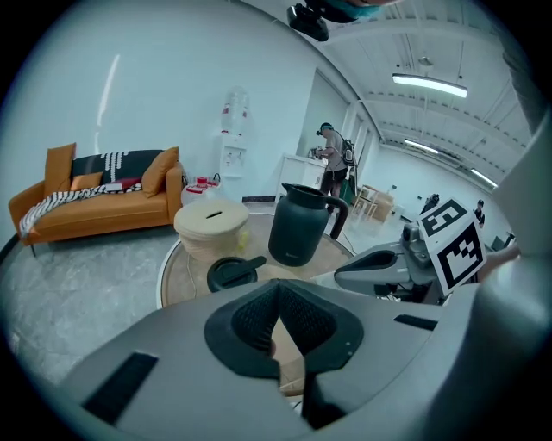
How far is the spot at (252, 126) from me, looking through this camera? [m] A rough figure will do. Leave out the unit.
1.41
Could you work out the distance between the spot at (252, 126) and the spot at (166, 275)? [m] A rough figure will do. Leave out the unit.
1.74
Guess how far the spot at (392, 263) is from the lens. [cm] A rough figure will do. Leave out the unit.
13
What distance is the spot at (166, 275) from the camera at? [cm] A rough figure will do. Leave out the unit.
23
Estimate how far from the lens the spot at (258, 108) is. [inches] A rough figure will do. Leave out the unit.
52
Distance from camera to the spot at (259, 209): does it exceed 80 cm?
Yep
